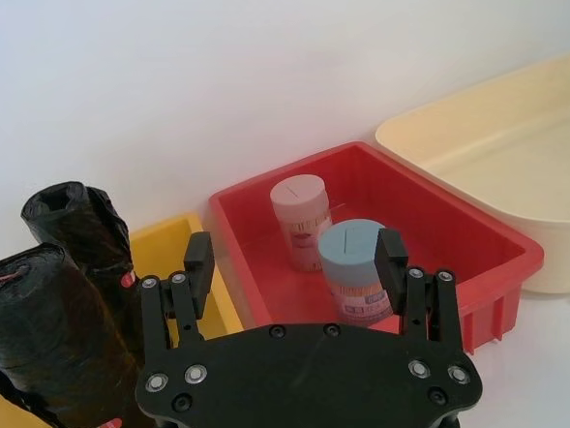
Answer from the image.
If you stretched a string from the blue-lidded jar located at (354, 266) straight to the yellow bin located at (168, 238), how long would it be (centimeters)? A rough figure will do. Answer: Straight line: 21 centimeters.
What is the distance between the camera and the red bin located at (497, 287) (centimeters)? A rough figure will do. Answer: Approximately 22 centimeters.
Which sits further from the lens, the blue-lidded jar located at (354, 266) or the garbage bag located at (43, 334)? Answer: The more distant is the blue-lidded jar.
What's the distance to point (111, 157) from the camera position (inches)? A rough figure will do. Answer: Estimated at 14 inches.
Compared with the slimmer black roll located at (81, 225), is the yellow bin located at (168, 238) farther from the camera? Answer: yep
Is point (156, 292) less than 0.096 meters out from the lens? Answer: nope
